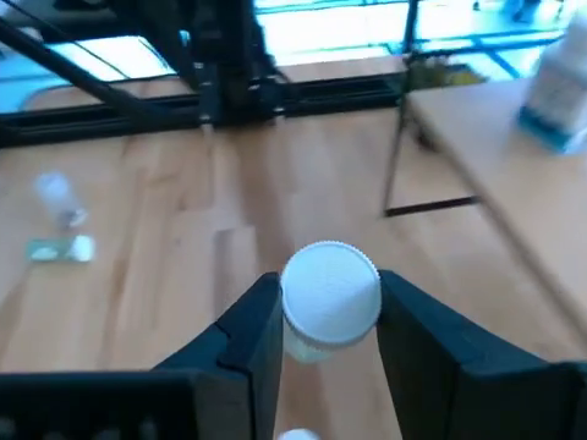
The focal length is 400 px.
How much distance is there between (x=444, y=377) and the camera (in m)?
0.06

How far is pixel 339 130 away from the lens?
1.901 ft

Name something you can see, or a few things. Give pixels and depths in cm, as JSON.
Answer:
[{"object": "white-capped bottle", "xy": [329, 293], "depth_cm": 10.2}, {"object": "shelf", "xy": [530, 209], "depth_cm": 23.6}]

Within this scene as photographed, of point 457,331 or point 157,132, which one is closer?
point 457,331

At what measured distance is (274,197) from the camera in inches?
18.82

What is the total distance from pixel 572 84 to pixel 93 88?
546 mm

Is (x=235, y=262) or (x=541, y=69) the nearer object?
(x=541, y=69)

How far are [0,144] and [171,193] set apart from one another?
0.982ft

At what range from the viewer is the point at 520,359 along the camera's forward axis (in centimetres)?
6.1

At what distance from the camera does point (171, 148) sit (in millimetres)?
561

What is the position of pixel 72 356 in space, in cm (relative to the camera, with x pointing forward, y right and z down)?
(33.8, -19.0, 11.8)

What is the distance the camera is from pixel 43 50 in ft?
1.64

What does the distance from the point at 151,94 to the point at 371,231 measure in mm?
464

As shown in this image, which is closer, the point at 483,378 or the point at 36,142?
the point at 483,378

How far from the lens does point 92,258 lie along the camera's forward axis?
0.42m

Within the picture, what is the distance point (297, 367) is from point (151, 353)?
0.13 m

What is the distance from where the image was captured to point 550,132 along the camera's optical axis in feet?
0.89

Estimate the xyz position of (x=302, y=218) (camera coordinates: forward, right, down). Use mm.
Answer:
(451, 11, -2)
